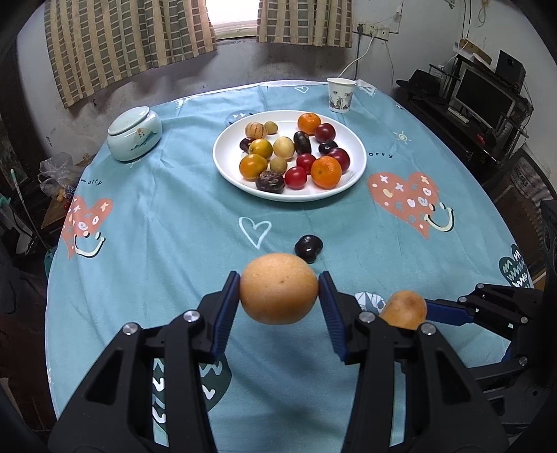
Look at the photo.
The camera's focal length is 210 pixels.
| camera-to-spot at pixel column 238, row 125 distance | 38.0 cm. |
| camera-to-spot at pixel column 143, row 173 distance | 34.3 cm. |
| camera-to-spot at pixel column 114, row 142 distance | 32.5 cm. |
